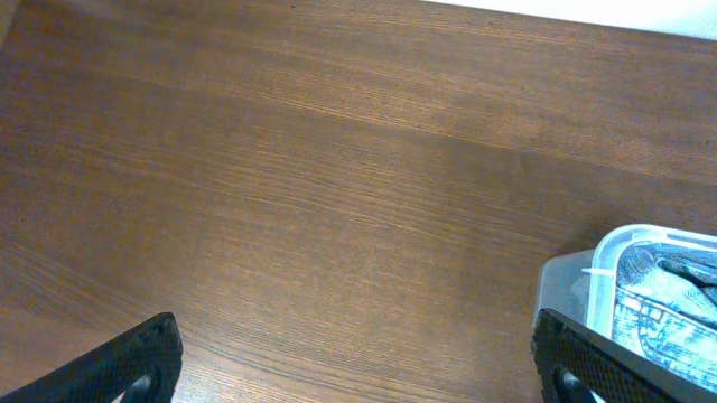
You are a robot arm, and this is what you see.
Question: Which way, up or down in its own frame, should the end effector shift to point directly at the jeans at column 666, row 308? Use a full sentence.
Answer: In the gripper's own frame, pointing straight at the jeans at column 666, row 308 requires the gripper to move down.

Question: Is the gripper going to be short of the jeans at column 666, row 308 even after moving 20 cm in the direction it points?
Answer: No.

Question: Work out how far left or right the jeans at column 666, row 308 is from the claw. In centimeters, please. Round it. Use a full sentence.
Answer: The lateral offset of the jeans at column 666, row 308 from the gripper fingertips is 19 cm to the right.

